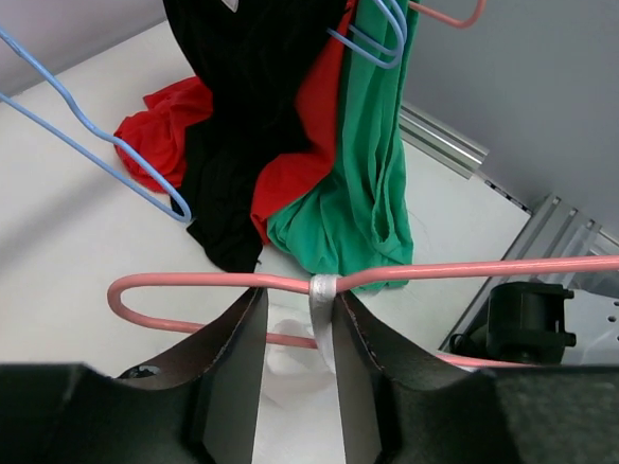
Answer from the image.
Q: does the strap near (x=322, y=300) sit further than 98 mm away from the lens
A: Yes.
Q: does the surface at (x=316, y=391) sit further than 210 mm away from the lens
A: Yes.
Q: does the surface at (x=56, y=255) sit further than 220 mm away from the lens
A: Yes.
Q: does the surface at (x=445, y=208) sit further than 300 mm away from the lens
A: Yes.
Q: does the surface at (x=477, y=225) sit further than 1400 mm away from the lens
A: No.
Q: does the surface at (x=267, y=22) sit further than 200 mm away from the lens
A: Yes.
